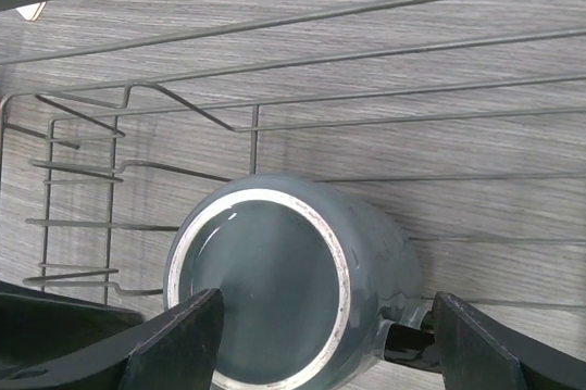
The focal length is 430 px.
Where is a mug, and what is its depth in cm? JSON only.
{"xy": [314, 269], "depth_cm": 14.0}
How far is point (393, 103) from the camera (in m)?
0.24
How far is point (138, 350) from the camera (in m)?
0.09
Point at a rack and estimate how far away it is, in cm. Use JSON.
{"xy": [101, 275], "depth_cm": 30.3}
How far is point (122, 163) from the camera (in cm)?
30.3
